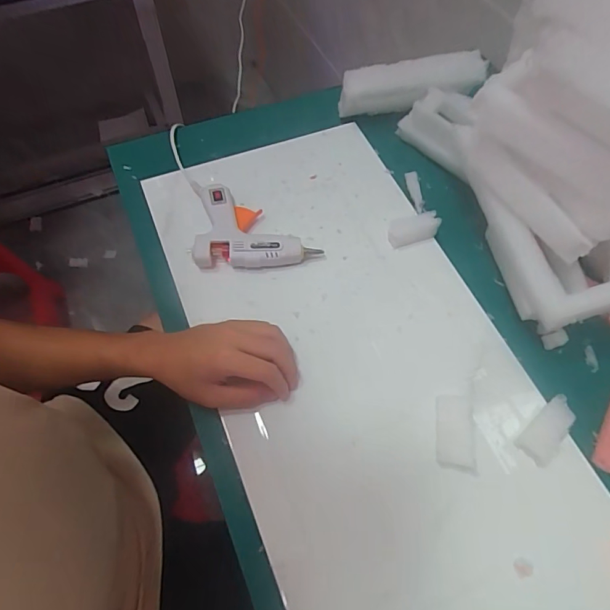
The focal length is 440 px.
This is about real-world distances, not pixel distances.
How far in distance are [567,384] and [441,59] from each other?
43.7 centimetres

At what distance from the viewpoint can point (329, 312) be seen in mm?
480

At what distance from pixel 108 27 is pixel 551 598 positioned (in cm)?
166.0

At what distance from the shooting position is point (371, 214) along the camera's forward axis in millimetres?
534

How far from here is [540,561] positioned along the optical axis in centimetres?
36.9

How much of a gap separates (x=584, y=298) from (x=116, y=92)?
1.65 metres

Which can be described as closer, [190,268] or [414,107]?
[190,268]

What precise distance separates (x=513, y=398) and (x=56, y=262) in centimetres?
138.7

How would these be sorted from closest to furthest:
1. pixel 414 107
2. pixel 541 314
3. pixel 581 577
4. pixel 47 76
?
pixel 581 577
pixel 541 314
pixel 414 107
pixel 47 76

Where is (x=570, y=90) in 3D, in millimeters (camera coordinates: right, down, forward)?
(212, -171, 354)

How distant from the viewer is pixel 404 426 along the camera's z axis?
0.42m

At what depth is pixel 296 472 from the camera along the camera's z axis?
411mm

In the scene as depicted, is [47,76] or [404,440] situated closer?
[404,440]

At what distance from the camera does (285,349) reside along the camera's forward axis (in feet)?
1.36

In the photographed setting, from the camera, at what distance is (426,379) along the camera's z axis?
0.44 meters

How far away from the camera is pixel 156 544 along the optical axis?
501 millimetres

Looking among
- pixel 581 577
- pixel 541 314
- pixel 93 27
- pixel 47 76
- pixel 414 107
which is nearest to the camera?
pixel 581 577

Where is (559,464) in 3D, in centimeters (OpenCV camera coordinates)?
(23.1, 14.5, 40.2)

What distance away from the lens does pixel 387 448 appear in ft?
1.37

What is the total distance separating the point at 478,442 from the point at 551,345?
5.61 inches

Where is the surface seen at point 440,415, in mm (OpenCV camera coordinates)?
(129, 105, 422)

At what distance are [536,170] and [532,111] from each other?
0.05 m

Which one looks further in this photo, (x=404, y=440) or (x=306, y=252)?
(x=306, y=252)
